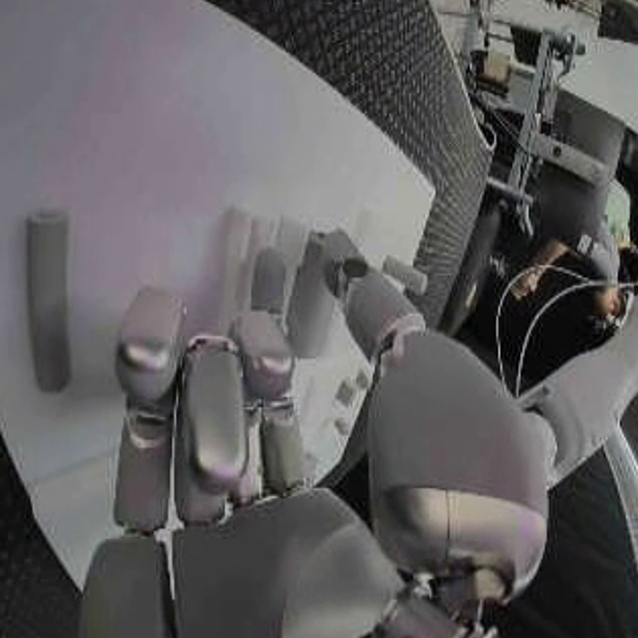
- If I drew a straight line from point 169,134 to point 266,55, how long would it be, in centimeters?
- 5.4 centimeters
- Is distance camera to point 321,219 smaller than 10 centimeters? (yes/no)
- no
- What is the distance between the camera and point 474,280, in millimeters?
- 1424 millimeters
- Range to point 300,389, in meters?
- 0.232 meters
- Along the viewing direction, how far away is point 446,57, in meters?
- 0.221 meters
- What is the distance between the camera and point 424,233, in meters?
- 0.343 meters
